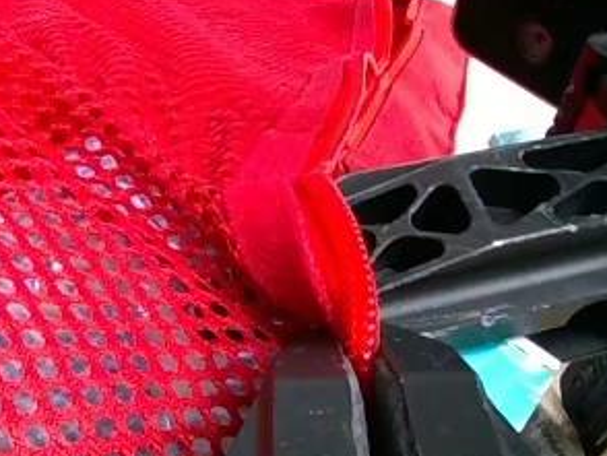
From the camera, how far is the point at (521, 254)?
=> 11.0cm
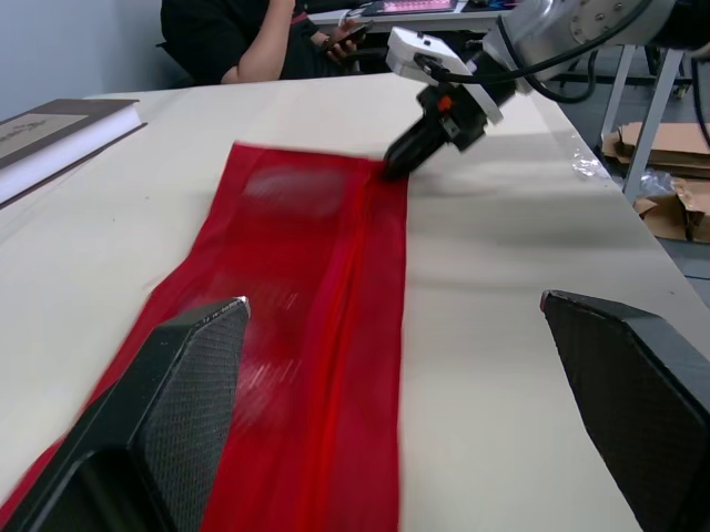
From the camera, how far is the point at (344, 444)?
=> 20.6cm
